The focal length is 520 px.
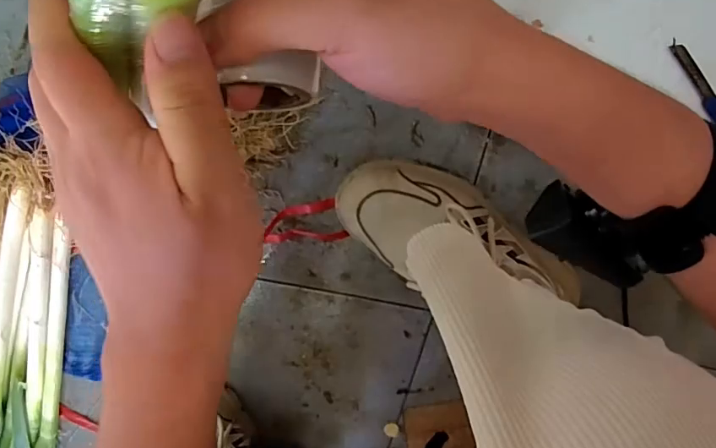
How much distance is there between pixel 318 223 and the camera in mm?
537

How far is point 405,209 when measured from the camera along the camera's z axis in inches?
18.88

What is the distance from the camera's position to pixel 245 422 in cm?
61.6

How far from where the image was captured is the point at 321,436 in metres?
0.629

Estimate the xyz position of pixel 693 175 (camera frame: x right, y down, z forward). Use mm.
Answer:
(132, -26, 177)

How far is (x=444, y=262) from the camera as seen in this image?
32.6 cm

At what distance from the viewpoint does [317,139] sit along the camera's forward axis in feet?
1.674

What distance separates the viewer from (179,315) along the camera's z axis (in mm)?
182

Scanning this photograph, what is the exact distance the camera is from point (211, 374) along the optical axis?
7.86 inches

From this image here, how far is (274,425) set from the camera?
625 mm
